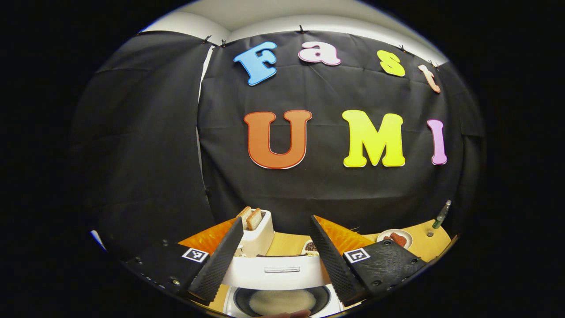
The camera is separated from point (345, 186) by 59.3 centimetres.
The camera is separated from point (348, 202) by 59.1 centimetres.
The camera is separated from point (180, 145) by 54.0 centimetres.
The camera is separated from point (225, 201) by 69.3 centimetres.
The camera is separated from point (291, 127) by 61.5 centimetres.
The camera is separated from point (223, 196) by 69.1 centimetres.
